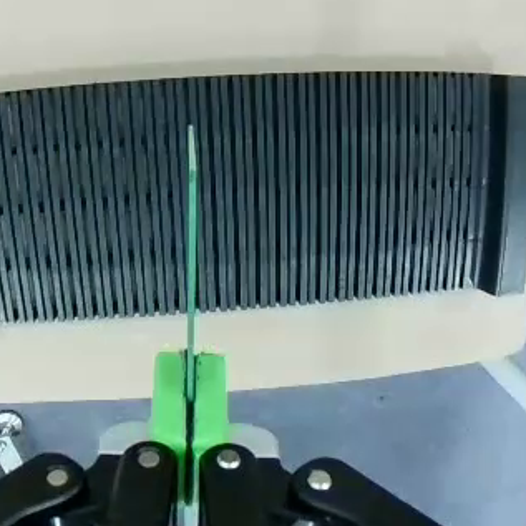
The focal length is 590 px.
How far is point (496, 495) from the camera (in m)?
1.625
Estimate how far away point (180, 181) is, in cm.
42.6
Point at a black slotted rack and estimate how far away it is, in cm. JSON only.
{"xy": [364, 196], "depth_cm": 43.5}
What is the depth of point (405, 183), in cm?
43.3
